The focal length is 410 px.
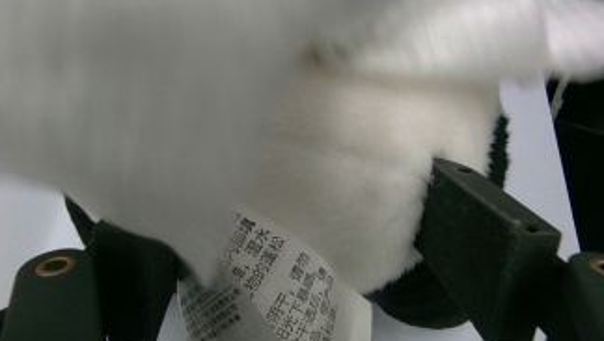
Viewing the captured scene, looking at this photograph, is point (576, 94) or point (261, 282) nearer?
point (261, 282)

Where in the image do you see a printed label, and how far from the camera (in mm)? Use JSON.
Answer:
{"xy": [274, 308], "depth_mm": 84}

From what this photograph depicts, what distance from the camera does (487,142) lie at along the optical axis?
0.102m

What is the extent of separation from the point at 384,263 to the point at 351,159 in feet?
0.081

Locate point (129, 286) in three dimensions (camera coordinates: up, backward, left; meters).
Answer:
(-0.020, -0.067, 0.030)

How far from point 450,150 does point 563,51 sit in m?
0.034

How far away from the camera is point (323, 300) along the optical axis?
8.8cm

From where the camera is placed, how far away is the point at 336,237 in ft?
0.292

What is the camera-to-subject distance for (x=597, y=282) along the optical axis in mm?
60

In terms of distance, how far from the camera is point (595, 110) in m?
0.424

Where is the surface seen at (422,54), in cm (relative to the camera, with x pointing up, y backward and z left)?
(2.6, -9.4, -2.7)

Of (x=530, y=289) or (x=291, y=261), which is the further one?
(x=291, y=261)

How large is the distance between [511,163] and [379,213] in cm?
14.4

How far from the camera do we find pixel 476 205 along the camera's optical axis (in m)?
0.074

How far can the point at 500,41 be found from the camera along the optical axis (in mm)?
90

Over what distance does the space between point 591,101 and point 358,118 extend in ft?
1.363

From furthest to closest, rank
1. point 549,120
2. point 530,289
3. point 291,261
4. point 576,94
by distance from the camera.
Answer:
point 576,94, point 549,120, point 291,261, point 530,289

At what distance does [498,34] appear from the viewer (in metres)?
0.090

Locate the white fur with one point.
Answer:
(247, 103)
